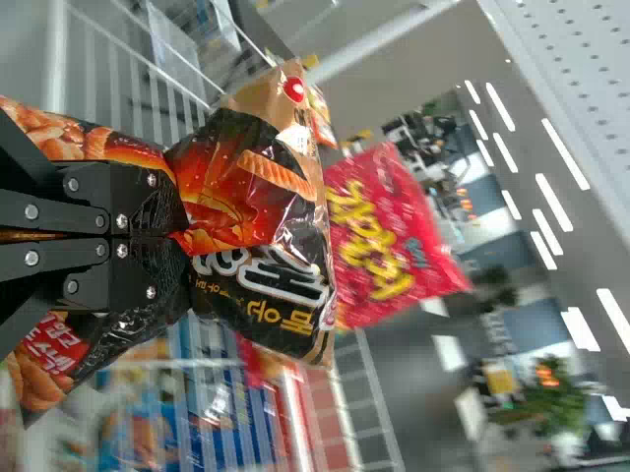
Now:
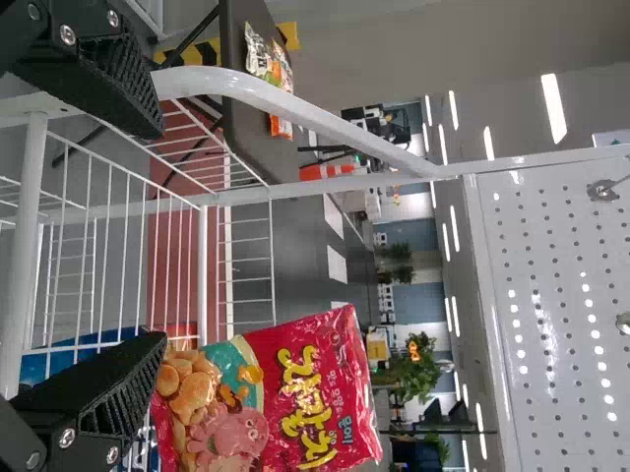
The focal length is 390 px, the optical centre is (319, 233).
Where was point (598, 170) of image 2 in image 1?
out of view
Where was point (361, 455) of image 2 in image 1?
[445, 281]
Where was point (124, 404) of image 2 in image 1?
on the gripper
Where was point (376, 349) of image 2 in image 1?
[500, 385]
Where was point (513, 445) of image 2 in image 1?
[617, 200]
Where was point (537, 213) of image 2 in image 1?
out of view
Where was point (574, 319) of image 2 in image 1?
out of view
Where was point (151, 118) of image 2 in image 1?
moved
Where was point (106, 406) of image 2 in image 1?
on the gripper
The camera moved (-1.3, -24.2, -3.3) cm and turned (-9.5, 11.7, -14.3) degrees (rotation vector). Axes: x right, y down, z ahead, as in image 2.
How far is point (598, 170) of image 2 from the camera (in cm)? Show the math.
Same point in image 1: out of view, so can't triangulate
Estimated depth ≈ 42.3 cm
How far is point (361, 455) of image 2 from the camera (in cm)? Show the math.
Same point in image 1: (445, 281)
Lens distortion: small
With the camera's turn undone = (445, 281) rotated by (9.5, -11.7, 14.3) degrees = (354, 234)
Disparity in y = 234 - 455 = -221 px
Pixels from centre = 234 - 233 = 1 px
Depth = (focal length · move down - pixels from centre · move ahead) / disparity = (390 · (-24.2) - 1 · (-3.3)) / (-221) = (-9438 - (-3.3)) / (-221) = -9434.7 / (-221) = 42.7 cm
